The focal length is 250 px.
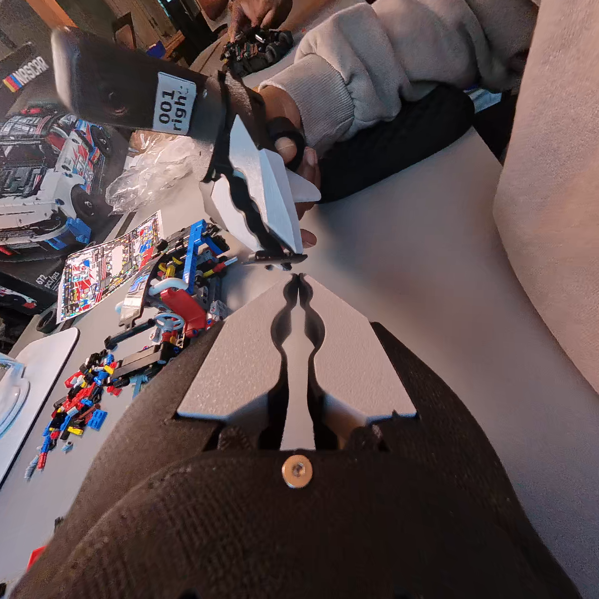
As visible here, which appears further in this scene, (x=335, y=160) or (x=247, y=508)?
(x=335, y=160)

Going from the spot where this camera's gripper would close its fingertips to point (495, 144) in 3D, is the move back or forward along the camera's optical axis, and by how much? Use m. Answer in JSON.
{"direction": "forward", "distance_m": 0.075}

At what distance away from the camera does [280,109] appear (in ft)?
0.68

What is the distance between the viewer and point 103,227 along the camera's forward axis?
0.54 m

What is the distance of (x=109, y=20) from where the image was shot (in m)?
3.82

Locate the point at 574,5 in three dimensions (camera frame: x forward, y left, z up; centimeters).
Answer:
(10.9, -12.0, 12.8)

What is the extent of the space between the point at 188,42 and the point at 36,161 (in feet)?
13.04

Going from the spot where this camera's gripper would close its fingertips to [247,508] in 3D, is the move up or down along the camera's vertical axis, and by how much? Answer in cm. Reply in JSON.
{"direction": "down", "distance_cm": 5.2}

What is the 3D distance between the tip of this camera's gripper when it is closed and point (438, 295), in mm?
98

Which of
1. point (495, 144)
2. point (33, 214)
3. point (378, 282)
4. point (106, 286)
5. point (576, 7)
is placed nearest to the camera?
point (576, 7)

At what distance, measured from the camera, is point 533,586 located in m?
0.04

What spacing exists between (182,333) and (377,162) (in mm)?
247

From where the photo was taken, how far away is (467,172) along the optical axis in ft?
0.70

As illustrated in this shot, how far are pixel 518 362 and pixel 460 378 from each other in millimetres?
30

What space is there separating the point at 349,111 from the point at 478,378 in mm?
260

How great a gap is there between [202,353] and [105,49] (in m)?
0.19

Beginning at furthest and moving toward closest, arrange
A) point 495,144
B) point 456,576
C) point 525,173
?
point 495,144
point 525,173
point 456,576

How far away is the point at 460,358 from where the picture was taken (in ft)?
0.49

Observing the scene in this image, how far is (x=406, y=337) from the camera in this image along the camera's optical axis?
0.17 metres

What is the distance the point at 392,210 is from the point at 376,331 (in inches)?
6.97

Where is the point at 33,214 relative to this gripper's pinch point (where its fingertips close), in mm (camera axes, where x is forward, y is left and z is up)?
(293, 472, 136)

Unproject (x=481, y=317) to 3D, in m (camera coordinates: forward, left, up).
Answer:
(0.155, -0.112, -0.011)

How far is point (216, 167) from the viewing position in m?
0.20

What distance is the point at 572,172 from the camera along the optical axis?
118mm

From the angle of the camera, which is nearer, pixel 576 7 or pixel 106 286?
pixel 576 7

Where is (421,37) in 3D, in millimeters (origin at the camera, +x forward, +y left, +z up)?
(228, -110, 238)

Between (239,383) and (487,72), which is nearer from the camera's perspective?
(239,383)
